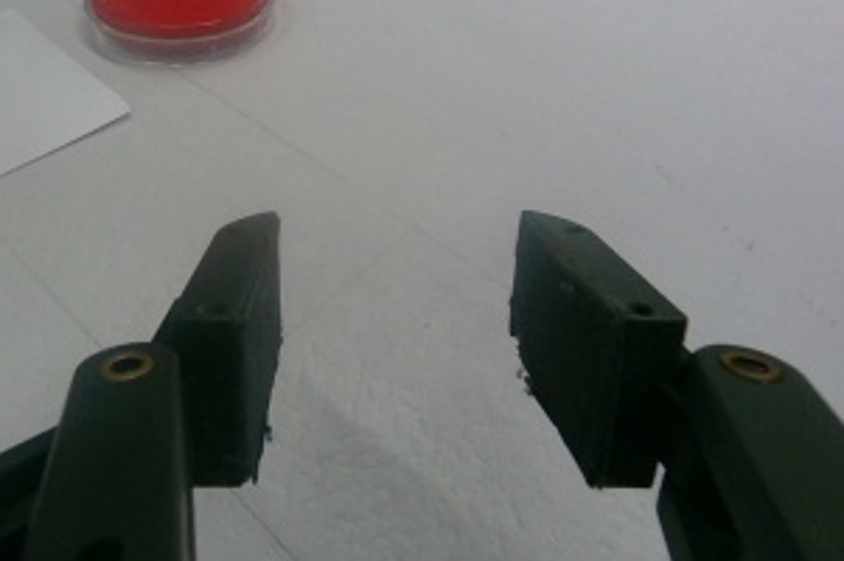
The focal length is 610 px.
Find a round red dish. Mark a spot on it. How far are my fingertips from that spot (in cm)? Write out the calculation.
Where the fingertips would meet: pixel (392, 262), depth ≈ 11.2 cm
Round red dish: pixel (178, 1), depth ≈ 25.5 cm
Forward = object depth - fingertip depth = 25.5 - 11.2 = 14.3 cm
Right of the fingertips ≈ -7.8 cm
Down from the fingertips ≈ -10.1 cm
Total distance = √(forward² + right² + down²) = √(14.3² + (-7.8)² + (-10.1)²) = 19.2 cm
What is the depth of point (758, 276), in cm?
18.5
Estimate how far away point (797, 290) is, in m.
0.182
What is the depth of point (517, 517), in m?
0.133
